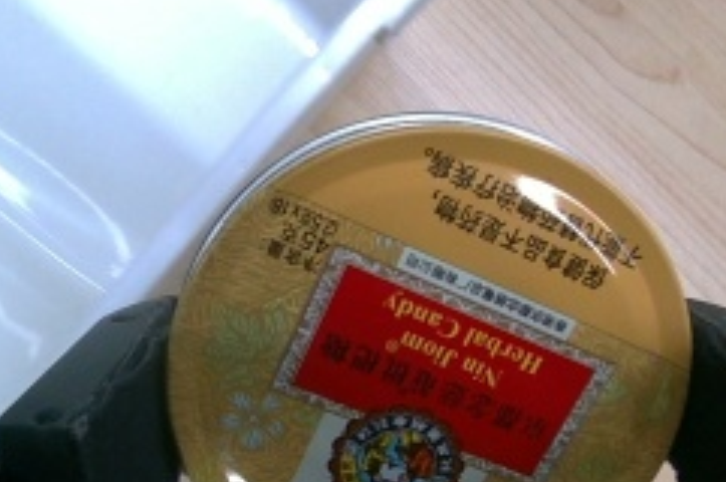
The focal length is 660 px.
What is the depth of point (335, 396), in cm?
8.0
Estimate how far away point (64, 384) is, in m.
0.07
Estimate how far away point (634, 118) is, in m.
0.25
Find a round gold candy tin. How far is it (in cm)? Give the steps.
Position in the image: (426, 378)
Edge pixels: (173, 359), (688, 359)
Apparent size = 688 − 173 = 515 px
Real size ≈ 6.4 cm
Depth = focal length × real size ÷ apparent size = 660 × 6.4 ÷ 515 = 8.2 cm
